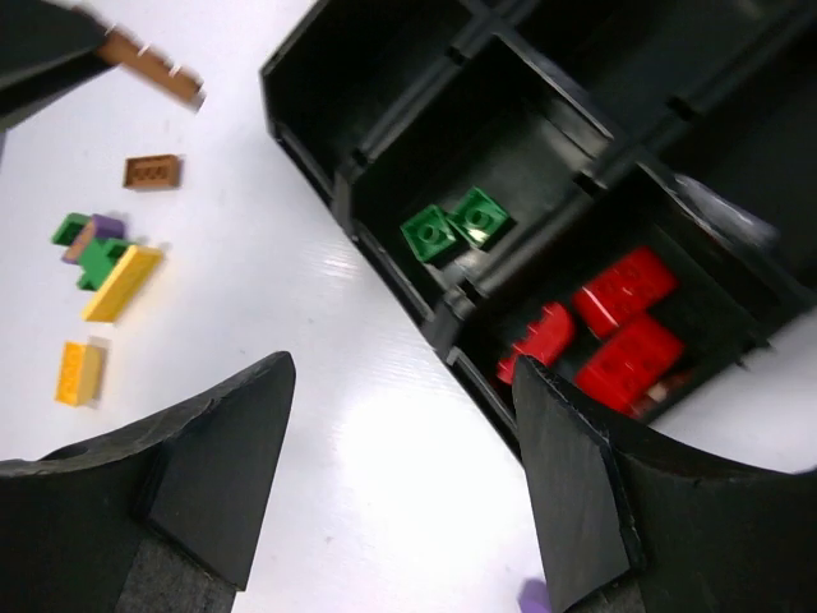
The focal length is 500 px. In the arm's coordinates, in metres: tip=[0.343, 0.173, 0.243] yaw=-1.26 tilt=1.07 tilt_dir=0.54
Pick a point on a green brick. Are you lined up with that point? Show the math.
Green brick: pixel (478, 217)
Where the gripper would land, going straight down: (537, 373)
Offset right in the image ≈ -0.034 m
Offset up in the image ≈ 0.111 m
Image right, in the arm's axes = (cos(yaw), sin(yaw)) = (cos(-1.26), sin(-1.26)) = (0.306, -0.952)
Image up, in the arm's axes = (-sin(yaw), cos(yaw)) = (0.952, 0.306)
Move = offset right * image right + offset up * image up = -0.034 * (0.306, -0.952) + 0.111 * (0.952, 0.306) = (0.095, 0.066) m
Target = tip + move = (0.343, 0.173) + (0.095, 0.066) = (0.438, 0.239) m
Distance to move = sqrt(0.095^2 + 0.066^2) = 0.116 m
Lined up (within 0.02 m)? 0.116 >= 0.02, so no
